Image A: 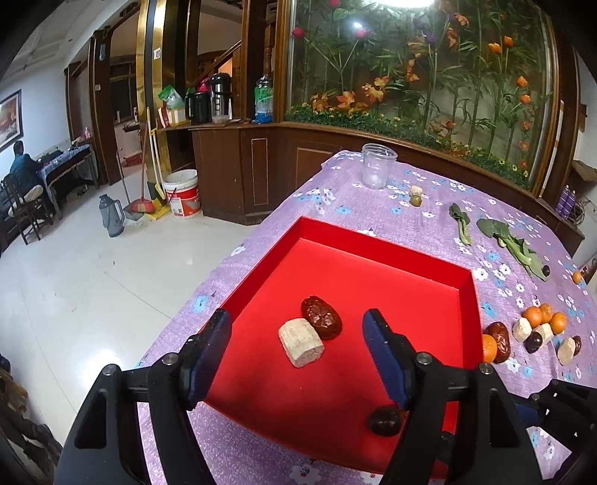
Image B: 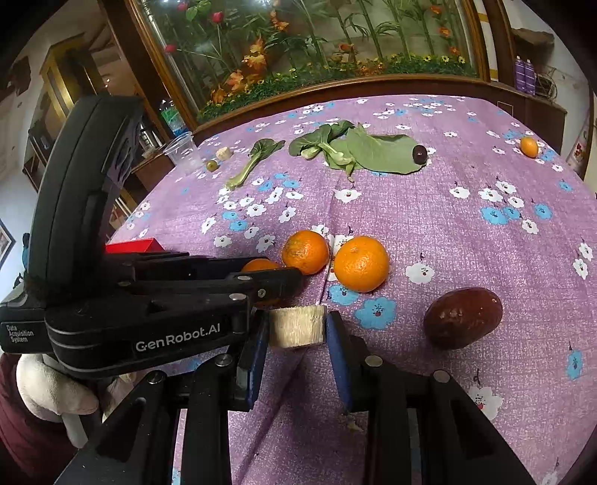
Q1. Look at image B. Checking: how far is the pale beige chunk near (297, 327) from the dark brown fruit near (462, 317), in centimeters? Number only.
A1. 8.8

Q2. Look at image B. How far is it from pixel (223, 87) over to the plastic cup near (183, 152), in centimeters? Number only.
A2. 102.6

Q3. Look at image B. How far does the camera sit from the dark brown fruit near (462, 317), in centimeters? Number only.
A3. 8.9

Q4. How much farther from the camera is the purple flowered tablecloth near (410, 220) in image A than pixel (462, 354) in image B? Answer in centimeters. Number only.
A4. 27.2

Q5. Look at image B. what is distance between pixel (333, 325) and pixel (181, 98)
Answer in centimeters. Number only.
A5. 160.6

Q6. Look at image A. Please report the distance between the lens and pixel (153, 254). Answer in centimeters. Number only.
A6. 136.4

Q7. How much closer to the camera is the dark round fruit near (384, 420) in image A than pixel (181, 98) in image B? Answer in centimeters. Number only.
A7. 94.5

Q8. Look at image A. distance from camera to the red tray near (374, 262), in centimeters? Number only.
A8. 27.8

